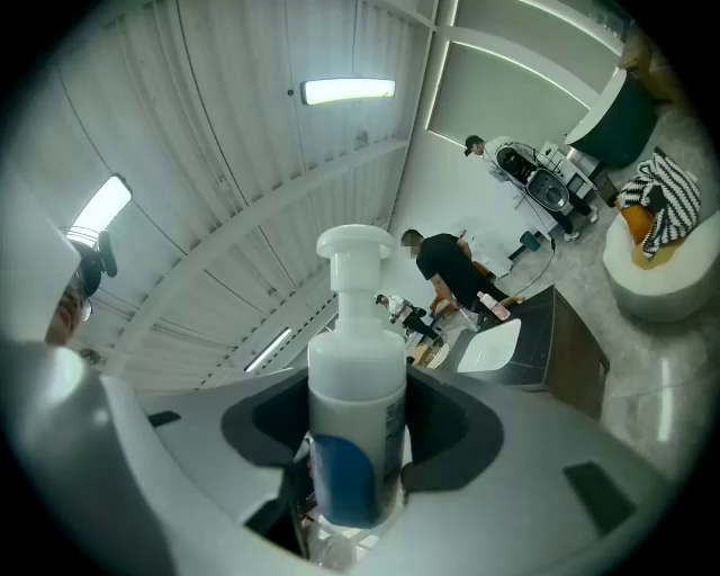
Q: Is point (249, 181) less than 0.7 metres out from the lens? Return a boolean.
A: False
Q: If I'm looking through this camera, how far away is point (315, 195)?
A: ~1.9 metres.
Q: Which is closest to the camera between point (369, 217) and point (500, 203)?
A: Point (500, 203).
